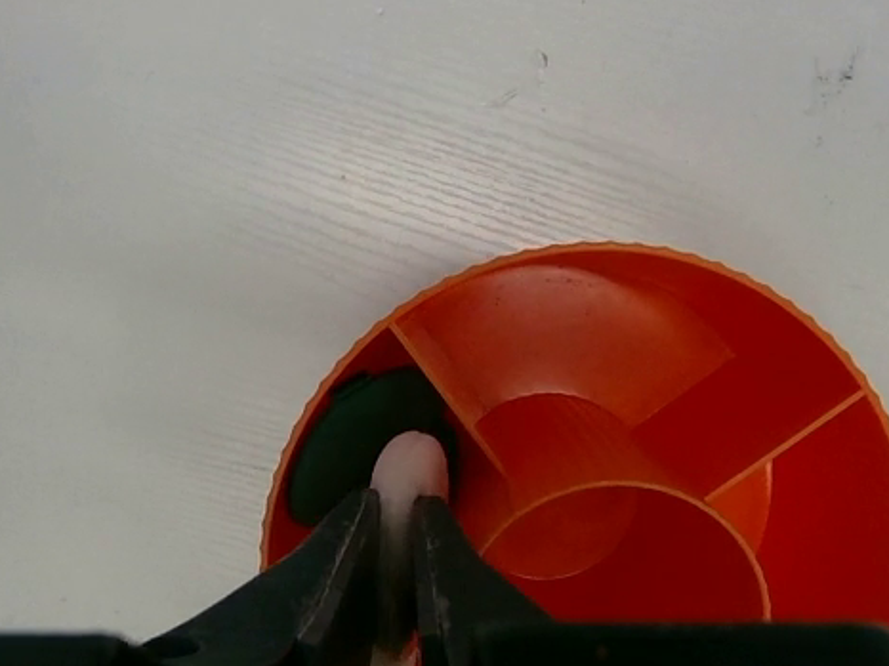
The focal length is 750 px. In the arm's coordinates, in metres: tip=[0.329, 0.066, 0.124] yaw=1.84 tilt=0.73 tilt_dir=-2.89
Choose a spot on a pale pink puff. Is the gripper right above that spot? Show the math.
Pale pink puff: pixel (411, 464)
Where the gripper would land: (397, 508)
Error right in the picture ≈ 0.004 m
Error up in the picture ≈ 0.009 m
Picture right, in the arm's axes = (cos(yaw), sin(yaw)) = (cos(1.84), sin(1.84)) = (-0.266, 0.964)
Picture up, in the arm's axes = (-sin(yaw), cos(yaw)) = (-0.964, -0.266)
Move = error right × picture right + error up × picture up = 0.004 × (-0.266, 0.964) + 0.009 × (-0.964, -0.266) = (-0.010, 0.001) m
New position = tip + move = (0.329, 0.066) + (-0.010, 0.001) = (0.319, 0.067) m
Distance to move = √((-0.010)² + 0.001²) = 0.010 m
Lined up (within 0.02 m)? 0.010 < 0.02, so yes
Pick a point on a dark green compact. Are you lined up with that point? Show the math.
Dark green compact: pixel (342, 441)
Where the gripper would land: (397, 508)
Error right in the picture ≈ -0.013 m
Error up in the picture ≈ 0.011 m
Picture right, in the arm's axes = (cos(yaw), sin(yaw)) = (cos(1.84), sin(1.84)) = (-0.266, 0.964)
Picture up, in the arm's axes = (-sin(yaw), cos(yaw)) = (-0.964, -0.266)
Move = error right × picture right + error up × picture up = -0.013 × (-0.266, 0.964) + 0.011 × (-0.964, -0.266) = (-0.007, -0.015) m
New position = tip + move = (0.329, 0.066) + (-0.007, -0.015) = (0.322, 0.051) m
Distance to move = √((-0.007)² + (-0.015)²) = 0.017 m
Lined up (within 0.02 m)? 0.017 < 0.02, so yes
